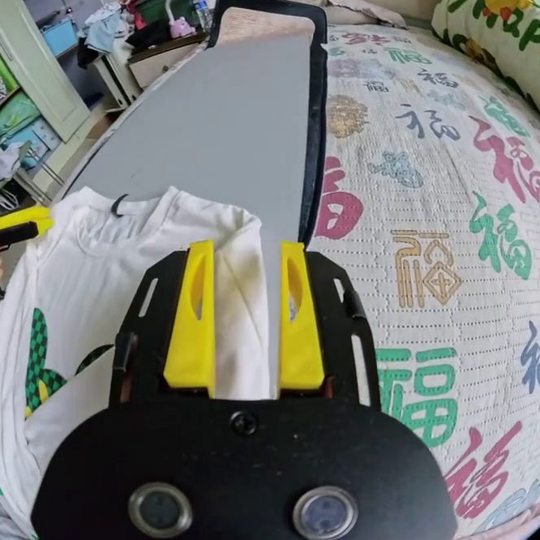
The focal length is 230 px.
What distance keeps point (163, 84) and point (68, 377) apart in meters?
0.92

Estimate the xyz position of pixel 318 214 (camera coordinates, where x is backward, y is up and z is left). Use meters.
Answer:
(-0.291, 0.072, -0.064)

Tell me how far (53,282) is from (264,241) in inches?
14.51

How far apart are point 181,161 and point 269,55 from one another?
617 millimetres

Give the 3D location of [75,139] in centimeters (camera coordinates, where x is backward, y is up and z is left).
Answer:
(-160.7, 136.0, 205.4)

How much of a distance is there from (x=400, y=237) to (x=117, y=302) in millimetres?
371

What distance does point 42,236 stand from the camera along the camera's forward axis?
29.7 cm

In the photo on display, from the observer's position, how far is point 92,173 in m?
0.40

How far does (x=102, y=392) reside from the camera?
0.672ft

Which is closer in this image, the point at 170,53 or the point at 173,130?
the point at 173,130

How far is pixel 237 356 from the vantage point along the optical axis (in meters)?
0.21

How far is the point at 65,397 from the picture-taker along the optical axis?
0.652ft

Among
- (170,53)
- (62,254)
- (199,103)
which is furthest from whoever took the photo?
(170,53)

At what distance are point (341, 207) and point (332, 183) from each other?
0.146 feet

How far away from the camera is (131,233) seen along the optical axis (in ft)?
0.98

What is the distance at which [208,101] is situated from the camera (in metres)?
0.46

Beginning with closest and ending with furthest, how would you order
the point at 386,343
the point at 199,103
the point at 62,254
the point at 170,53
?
the point at 386,343
the point at 62,254
the point at 199,103
the point at 170,53

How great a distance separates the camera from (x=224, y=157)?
13.65 inches

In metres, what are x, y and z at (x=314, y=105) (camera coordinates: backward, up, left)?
(-0.395, 0.337, -0.100)

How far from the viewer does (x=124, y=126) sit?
48.5 cm

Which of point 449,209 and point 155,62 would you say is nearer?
point 449,209

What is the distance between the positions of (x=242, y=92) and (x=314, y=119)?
0.23 metres
